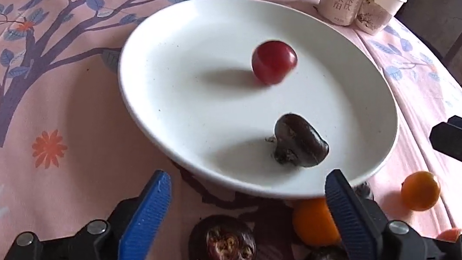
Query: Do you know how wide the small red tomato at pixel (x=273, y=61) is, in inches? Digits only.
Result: 1.6
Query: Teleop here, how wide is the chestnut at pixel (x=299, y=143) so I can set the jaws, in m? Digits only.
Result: 0.035
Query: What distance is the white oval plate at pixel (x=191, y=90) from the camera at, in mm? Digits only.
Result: 230
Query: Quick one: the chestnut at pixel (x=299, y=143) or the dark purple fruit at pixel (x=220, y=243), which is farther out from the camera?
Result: chestnut
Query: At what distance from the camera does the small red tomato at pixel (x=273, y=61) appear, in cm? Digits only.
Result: 23.0
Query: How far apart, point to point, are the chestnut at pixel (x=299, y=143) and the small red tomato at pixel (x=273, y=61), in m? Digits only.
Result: 0.087
